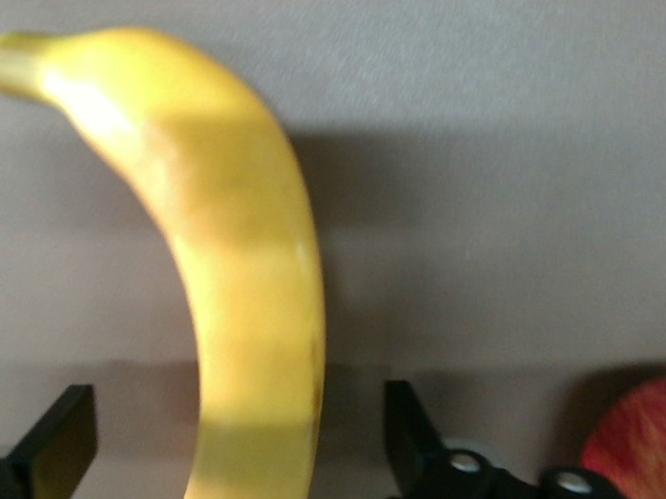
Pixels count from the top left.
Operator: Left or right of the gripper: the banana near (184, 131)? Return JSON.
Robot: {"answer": "left"}
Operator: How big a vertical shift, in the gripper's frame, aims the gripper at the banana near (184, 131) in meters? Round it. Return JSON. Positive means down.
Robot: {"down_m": -0.08}
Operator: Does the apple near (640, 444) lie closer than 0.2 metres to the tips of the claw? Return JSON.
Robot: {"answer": true}
